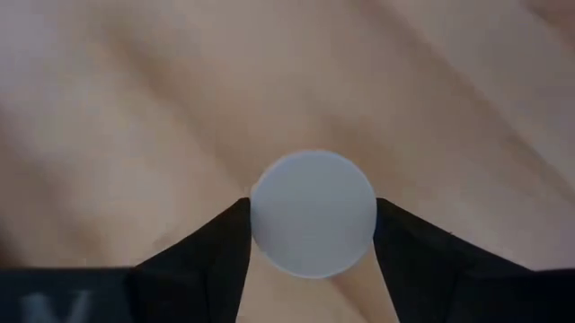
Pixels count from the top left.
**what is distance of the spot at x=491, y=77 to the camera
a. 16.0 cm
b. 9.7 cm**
a

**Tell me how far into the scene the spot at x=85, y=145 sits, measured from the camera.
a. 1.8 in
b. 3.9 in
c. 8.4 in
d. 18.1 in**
c

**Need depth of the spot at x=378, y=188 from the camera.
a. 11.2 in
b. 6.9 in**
b

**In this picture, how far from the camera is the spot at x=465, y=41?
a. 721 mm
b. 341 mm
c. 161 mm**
c

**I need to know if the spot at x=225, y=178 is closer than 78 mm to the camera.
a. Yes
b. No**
b

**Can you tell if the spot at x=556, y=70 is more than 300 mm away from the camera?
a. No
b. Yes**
a

